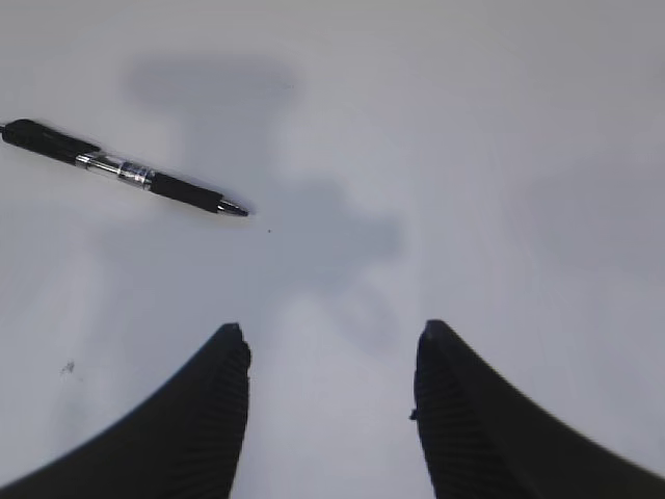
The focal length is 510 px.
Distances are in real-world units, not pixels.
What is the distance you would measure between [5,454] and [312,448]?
161mm

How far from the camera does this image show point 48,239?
28.2 centimetres

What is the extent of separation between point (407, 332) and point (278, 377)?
0.08 m

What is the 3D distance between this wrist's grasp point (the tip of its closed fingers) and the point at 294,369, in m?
0.17

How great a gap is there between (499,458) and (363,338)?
21.9cm

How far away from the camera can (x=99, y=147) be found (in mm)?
290

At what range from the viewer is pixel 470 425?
0.268ft

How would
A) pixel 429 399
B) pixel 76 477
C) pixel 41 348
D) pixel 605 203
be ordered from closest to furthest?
pixel 76 477 → pixel 429 399 → pixel 41 348 → pixel 605 203

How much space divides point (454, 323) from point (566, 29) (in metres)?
0.19

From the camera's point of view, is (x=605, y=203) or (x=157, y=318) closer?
(x=157, y=318)

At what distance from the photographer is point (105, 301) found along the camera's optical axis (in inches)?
11.03

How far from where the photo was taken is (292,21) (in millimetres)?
305

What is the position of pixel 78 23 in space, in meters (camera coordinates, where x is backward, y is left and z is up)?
(-0.298, 0.148, 0.120)

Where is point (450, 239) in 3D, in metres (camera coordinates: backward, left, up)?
(-0.295, -0.067, -0.005)

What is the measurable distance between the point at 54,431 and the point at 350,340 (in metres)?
0.16

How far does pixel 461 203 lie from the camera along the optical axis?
0.30 meters

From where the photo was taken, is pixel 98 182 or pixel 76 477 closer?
pixel 76 477

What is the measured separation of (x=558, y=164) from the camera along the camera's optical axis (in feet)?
1.00

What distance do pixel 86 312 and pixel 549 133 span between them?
283 mm

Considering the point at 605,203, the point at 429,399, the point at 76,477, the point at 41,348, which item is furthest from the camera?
the point at 605,203

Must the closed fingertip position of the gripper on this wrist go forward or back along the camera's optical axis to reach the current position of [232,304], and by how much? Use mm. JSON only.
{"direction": "forward", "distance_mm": 163}

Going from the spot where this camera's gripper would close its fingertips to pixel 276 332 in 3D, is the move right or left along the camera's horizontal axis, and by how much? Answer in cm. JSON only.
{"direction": "left", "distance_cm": 3.1}

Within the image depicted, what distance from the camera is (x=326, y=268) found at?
0.948 ft

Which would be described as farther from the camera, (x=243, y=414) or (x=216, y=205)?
(x=216, y=205)

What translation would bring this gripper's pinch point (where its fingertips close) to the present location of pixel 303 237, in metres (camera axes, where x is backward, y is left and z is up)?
(-0.169, 0.016, 0.022)

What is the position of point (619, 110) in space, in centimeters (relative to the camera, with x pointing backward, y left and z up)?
(-31.0, -17.2, 7.2)

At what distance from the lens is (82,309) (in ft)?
0.92
